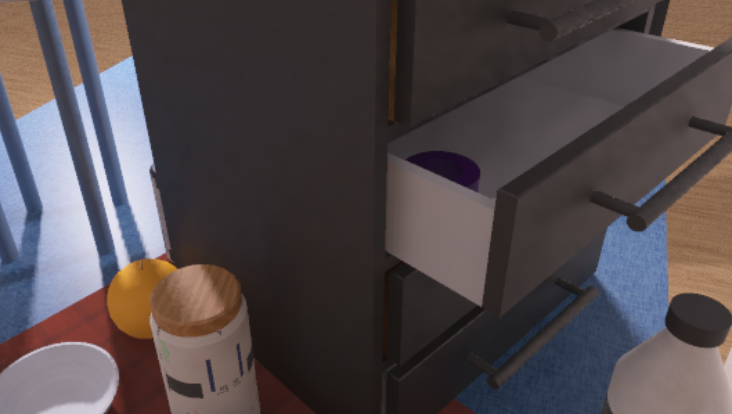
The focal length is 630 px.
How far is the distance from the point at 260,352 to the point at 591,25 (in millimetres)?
389

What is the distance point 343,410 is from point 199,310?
15.1 cm

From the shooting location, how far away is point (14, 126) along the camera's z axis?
29.26 inches

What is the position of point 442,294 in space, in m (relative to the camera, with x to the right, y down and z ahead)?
(0.053, 0.062, 0.466)

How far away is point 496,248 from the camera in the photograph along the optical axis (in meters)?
0.349

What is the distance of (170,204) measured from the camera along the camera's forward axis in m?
0.605

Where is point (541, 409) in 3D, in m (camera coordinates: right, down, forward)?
(0.148, 0.172, 0.571)

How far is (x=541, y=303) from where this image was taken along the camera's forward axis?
62.4 cm

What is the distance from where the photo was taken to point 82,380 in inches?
22.48

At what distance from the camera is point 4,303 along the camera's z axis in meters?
0.662

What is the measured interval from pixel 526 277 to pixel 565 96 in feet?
0.968

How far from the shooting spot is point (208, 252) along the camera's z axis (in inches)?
23.09

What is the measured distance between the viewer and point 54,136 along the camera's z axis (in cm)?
99.2

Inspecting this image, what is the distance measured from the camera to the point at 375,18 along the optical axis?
318mm

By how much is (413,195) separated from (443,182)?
24 millimetres

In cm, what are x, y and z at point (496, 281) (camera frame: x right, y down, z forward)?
(7.0, 4.1, 36.0)
